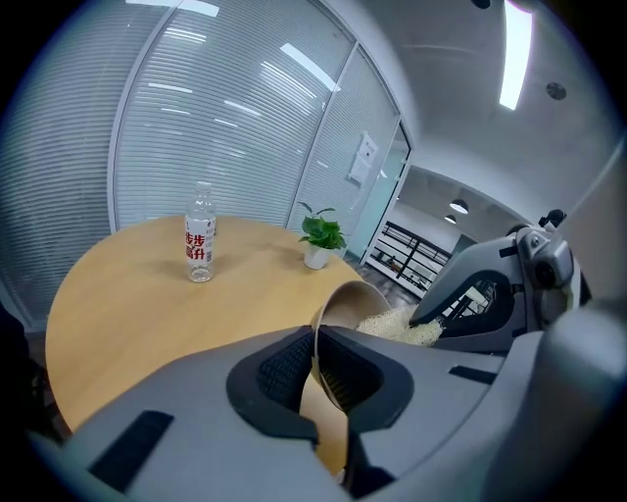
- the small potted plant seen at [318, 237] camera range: 19.6 in.
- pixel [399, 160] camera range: 76.6 in.
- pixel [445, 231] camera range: 108.1 in.
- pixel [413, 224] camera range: 126.0 in.
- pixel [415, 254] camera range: 95.5 in.
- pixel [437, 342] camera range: 3.7 in.
